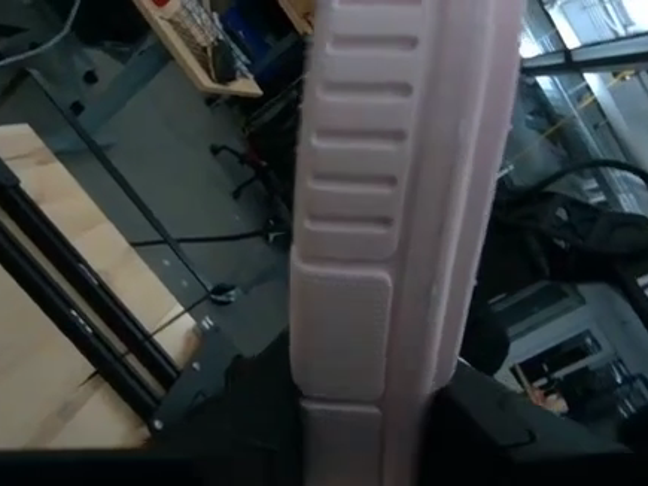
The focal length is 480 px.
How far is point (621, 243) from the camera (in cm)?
31.0
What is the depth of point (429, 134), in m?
0.066
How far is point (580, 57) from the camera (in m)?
3.205
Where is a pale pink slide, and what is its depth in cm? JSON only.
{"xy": [413, 58], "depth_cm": 6.4}
